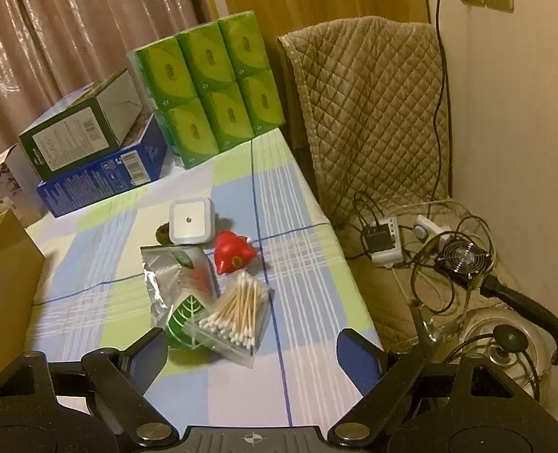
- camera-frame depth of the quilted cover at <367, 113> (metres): 0.77
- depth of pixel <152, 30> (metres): 1.28
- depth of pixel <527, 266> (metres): 0.64
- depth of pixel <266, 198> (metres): 0.53
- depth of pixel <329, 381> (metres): 0.28
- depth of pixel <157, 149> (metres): 0.70
